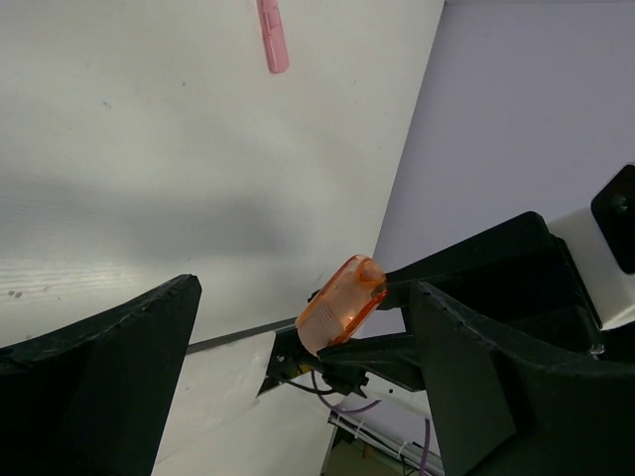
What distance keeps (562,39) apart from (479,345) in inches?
35.71

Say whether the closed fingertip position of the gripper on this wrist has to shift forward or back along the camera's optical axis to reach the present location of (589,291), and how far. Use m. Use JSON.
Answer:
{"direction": "forward", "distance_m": 0.041}

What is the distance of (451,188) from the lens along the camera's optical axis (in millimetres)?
859

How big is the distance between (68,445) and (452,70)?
3.119 ft

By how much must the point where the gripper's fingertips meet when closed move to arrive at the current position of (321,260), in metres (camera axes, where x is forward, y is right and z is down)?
(0.545, 0.014, 0.017)

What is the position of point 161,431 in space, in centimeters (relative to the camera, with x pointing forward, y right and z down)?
(11.9, -4.8, 5.9)

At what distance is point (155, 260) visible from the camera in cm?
38.8

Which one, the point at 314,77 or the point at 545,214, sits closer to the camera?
the point at 314,77

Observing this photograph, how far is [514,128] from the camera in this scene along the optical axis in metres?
0.796

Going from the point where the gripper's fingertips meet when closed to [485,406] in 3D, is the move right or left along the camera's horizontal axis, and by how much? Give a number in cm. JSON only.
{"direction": "right", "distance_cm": 4.1}

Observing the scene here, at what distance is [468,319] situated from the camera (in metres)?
0.099

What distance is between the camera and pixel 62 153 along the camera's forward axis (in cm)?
28.8

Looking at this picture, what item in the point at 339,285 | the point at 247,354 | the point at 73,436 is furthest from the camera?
the point at 247,354

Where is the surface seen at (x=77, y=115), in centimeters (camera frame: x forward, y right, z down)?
(29.0, -18.0, -9.5)

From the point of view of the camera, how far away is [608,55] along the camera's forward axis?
71.8 cm

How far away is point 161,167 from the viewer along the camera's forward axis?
1.191ft

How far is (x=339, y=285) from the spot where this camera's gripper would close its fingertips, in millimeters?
36

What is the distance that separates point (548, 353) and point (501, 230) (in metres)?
0.135

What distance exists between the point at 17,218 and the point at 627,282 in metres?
0.376

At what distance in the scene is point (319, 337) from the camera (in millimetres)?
191

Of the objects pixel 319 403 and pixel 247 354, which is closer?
pixel 247 354

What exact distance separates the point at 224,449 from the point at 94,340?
612mm

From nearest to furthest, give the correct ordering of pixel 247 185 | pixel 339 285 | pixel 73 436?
1. pixel 73 436
2. pixel 339 285
3. pixel 247 185

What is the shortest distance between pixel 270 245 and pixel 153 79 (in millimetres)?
270

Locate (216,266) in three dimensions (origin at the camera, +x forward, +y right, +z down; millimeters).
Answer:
(469, -121, 30)

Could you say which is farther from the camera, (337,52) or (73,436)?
(337,52)

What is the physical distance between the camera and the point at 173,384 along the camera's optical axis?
0.128 m
